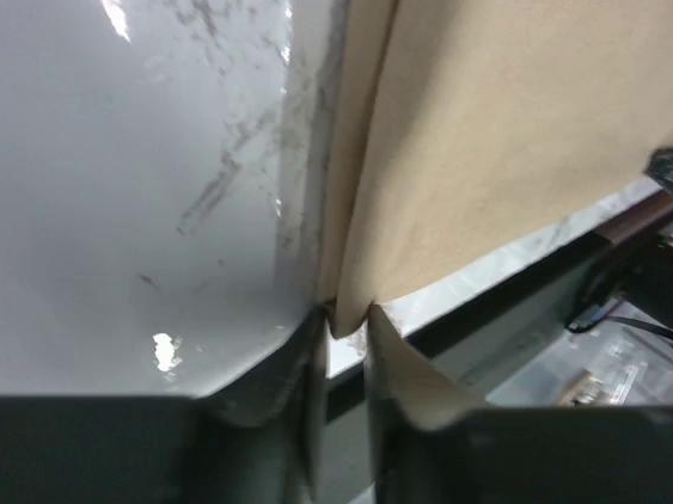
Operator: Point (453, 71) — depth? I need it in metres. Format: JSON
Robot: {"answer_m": 0.108}
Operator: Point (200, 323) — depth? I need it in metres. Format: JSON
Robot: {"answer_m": 0.117}
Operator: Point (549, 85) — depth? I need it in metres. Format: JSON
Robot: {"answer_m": 0.151}
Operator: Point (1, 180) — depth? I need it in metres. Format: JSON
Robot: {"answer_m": 0.071}
